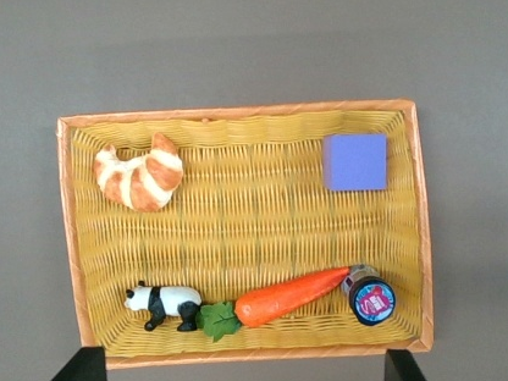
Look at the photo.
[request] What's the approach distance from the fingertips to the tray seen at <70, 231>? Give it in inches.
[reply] about 13.8 inches
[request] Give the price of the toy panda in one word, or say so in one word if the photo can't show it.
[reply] Unknown
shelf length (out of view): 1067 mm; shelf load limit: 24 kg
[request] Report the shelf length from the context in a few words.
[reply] 1067 mm
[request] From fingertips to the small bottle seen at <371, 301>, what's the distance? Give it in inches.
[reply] about 14.1 inches
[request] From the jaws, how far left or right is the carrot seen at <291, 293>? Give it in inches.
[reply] right: 1.1 inches
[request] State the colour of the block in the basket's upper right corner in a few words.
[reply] Purple-blue
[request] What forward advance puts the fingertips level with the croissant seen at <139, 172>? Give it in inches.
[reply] about 14.7 inches
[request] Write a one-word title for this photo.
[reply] Basket
